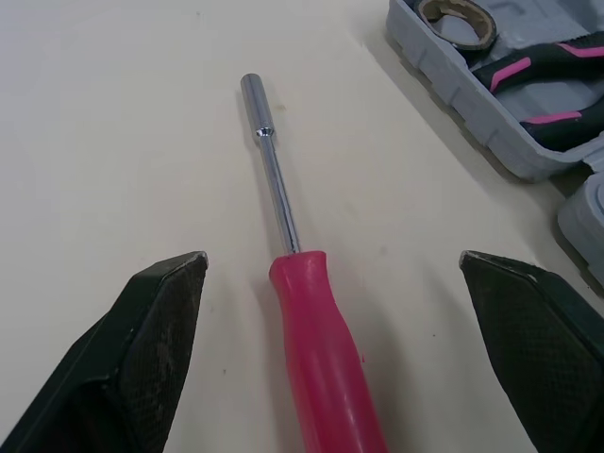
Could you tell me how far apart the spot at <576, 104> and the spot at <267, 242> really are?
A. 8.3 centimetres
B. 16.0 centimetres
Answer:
B
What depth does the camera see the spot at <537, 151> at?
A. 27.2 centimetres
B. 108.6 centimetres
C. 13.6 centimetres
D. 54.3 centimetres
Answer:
C
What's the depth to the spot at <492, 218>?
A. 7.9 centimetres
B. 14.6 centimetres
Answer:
B
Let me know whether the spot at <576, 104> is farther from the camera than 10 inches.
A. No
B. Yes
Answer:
A
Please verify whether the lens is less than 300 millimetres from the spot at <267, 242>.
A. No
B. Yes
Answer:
B
